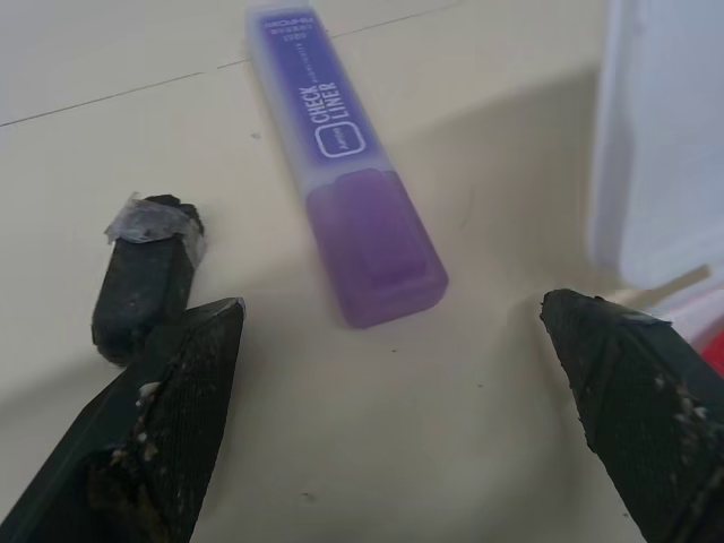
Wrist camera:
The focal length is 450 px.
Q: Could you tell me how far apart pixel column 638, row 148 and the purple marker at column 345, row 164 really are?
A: 6.6 cm
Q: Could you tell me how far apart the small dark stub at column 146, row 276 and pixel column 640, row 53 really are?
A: 10.6 cm
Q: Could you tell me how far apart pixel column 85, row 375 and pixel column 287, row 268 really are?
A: 5.6 cm
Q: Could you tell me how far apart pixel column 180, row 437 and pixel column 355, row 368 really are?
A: 5.1 cm
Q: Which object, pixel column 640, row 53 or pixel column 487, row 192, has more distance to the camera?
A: pixel column 487, row 192
